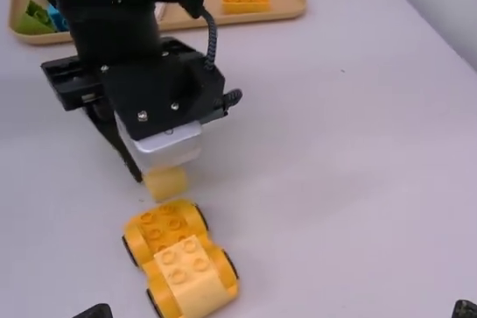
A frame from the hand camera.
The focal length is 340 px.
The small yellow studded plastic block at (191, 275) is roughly 5.6 cm across.
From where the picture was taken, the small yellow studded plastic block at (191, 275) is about 22.8 cm away.
